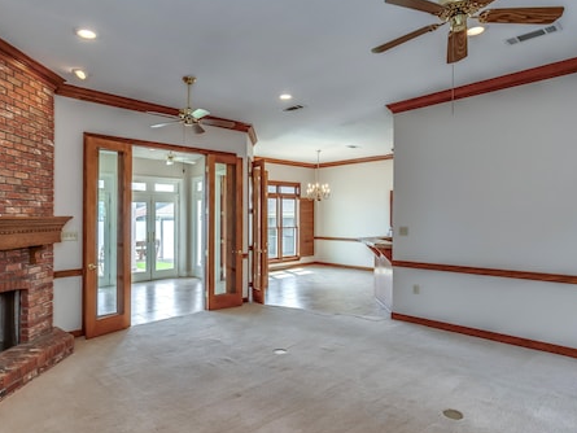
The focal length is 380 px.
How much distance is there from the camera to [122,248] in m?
4.89

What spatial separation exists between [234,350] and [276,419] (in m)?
1.49

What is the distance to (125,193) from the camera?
15.9ft

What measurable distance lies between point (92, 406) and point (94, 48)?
313 cm

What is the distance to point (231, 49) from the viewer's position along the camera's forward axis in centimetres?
357

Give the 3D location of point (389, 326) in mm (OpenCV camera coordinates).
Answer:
(1343, 1478, 5186)

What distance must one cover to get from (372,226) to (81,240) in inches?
293

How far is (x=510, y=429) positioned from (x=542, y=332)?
216 centimetres

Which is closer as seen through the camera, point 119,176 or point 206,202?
point 119,176

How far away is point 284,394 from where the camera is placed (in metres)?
3.10

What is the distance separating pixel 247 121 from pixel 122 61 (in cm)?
267

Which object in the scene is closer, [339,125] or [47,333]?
[47,333]

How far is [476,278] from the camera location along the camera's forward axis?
489cm

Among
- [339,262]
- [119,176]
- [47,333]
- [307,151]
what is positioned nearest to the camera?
[47,333]

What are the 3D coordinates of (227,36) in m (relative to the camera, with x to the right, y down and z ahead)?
(-0.55, -1.58, 3.31)

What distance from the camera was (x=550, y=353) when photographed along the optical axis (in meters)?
4.32

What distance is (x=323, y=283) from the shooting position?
8.47 m

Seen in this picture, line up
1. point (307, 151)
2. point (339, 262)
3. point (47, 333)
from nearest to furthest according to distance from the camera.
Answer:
point (47, 333) → point (307, 151) → point (339, 262)

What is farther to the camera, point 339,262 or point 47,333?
point 339,262

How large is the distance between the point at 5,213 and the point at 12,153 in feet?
1.95

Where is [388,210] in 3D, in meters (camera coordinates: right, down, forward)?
(2.50, -0.14, 9.85)

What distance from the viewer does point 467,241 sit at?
497 cm

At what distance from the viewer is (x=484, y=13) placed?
8.09 feet
